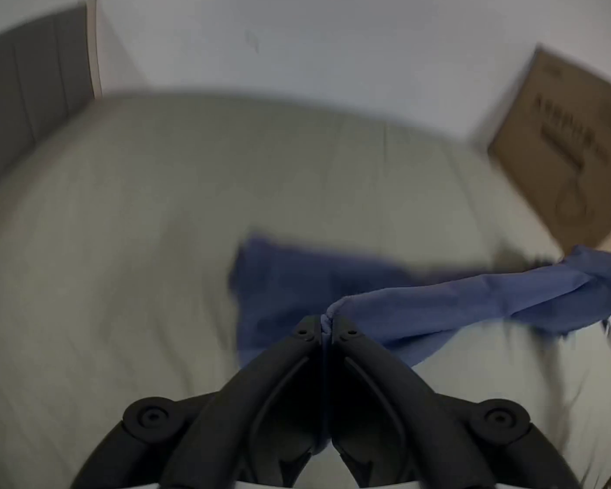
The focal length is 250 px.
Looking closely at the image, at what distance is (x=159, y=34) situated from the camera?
476 mm

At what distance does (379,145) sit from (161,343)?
55.8cm

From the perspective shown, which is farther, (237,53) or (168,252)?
(237,53)

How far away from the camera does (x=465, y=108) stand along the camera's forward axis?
2.126 feet

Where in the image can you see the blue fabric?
[451, 301]

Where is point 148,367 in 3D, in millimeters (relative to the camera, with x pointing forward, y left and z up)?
(192, 150, -122)

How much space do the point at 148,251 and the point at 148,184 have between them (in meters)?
0.13

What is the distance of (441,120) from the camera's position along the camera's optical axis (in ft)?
2.29

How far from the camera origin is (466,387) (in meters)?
0.21

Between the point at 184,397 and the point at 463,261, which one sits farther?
the point at 463,261

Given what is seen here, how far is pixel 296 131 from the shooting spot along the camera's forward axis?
0.51 meters

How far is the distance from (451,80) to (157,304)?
920 mm

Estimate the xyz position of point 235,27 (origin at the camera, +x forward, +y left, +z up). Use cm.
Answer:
(49.2, 21.5, 58.9)

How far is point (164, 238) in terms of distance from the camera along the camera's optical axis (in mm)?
285

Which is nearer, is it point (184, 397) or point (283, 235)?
point (184, 397)

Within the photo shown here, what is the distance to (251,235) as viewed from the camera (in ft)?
1.02

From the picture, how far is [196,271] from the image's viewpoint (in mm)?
267

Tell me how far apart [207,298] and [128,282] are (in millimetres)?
100
